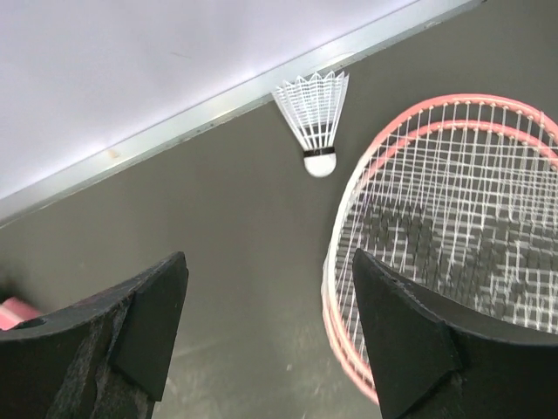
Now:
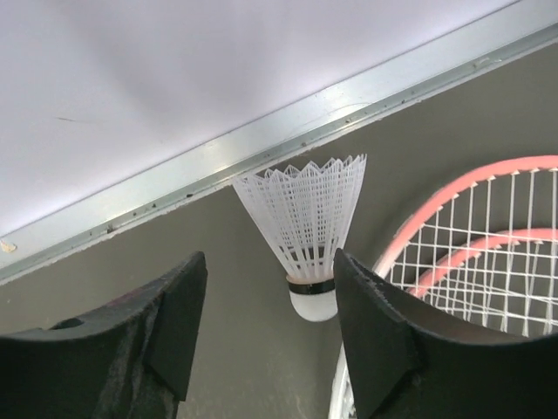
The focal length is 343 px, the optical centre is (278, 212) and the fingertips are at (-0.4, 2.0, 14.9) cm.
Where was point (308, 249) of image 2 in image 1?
[315, 127]
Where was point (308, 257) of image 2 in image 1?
[315, 132]
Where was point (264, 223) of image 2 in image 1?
[290, 113]
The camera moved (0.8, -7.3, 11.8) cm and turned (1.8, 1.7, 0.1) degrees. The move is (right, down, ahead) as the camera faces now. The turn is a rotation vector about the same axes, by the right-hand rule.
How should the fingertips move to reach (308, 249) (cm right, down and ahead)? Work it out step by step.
Same point in image 1: (315, 127)
Lens distortion: small
With the camera's turn undone = (315, 127) rotated by (-1.8, -1.7, -0.1) degrees = (304, 139)
Parallax in y = 139 − 249 = -110 px
Pixels from centre = 139 − 212 = -73 px
Depth = (focal length × move down − pixels from centre × move ahead) ÷ parallax = (343 × (-7.3) − (-73) × 11.8) ÷ (-110) = (-2503.9 − (-861.4)) ÷ (-110) = -1642.5 ÷ (-110) = 14.9 cm
Right of the camera = (x − centre x) × depth ÷ focal length = (308 − 278) × 14.9 ÷ 343 = 1.3 cm
Down from the camera = (y − centre y) × depth ÷ focal length = (249 − 212) × 14.9 ÷ 343 = 1.6 cm
From the fingertips = (right, down, depth) − fingertips = (1.3, 1.6, 14.9) − (-0.4, 2.0, 14.9) = (1.7, -0.4, 0.0) cm
Between the fingers? yes
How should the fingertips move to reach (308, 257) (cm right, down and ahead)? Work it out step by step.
Same point in image 1: (315, 132)
Lens distortion: small
With the camera's turn undone = (315, 132) rotated by (-1.8, -1.7, -0.1) degrees = (304, 143)
Parallax in y = 143 − 257 = -114 px
Pixels from centre = 143 − 212 = -69 px
Depth = (focal length × move down − pixels from centre × move ahead) ÷ parallax = (343 × (-7.3) − (-69) × 11.8) ÷ (-114) = (-2503.9 − (-814.2)) ÷ (-114) = -1689.7 ÷ (-114) = 14.8 cm
Right of the camera = (x − centre x) × depth ÷ focal length = (308 − 278) × 14.8 ÷ 343 = 1.3 cm
Down from the camera = (y − centre y) × depth ÷ focal length = (257 − 212) × 14.8 ÷ 343 = 1.9 cm
From the fingertips = (right, down, depth) − fingertips = (1.3, 1.9, 14.8) − (-0.4, 2.0, 14.9) = (1.7, -0.1, -0.1) cm
Between the fingers? yes
